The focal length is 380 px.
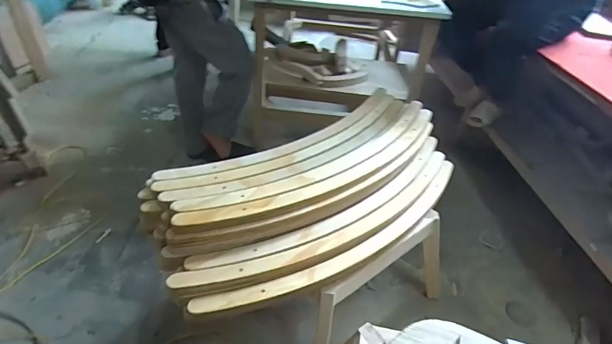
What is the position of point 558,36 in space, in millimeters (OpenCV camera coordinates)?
(926, -497, 1389)

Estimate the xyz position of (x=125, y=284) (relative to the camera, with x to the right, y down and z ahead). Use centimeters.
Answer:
(-60.5, 37.7, 128.6)

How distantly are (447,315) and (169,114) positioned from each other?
6.225 feet

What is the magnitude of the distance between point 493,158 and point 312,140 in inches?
39.48

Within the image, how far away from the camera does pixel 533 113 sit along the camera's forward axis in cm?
160.5

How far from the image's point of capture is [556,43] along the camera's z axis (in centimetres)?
139.8

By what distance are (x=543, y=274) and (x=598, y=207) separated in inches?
13.60

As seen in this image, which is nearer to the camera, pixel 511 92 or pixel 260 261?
pixel 260 261

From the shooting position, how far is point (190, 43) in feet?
5.13

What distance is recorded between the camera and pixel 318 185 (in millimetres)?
961

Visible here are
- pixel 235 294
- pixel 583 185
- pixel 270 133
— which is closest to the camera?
pixel 235 294

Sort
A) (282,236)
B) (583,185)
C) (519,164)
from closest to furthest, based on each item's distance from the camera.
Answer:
(282,236)
(583,185)
(519,164)

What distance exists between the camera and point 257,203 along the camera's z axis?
88.6cm

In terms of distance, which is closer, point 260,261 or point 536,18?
point 260,261

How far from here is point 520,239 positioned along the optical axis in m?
1.53

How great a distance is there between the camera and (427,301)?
135.7cm

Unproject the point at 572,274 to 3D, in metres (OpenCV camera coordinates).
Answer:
(0.984, 0.378, 1.399)

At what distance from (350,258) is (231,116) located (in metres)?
1.13

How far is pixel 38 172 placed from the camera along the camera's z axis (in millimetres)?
1787

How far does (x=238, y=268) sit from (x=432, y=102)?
156.6 cm

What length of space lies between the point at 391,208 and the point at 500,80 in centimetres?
101.3

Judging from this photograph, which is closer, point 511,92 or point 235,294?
point 235,294

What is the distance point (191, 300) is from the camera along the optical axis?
0.77 metres
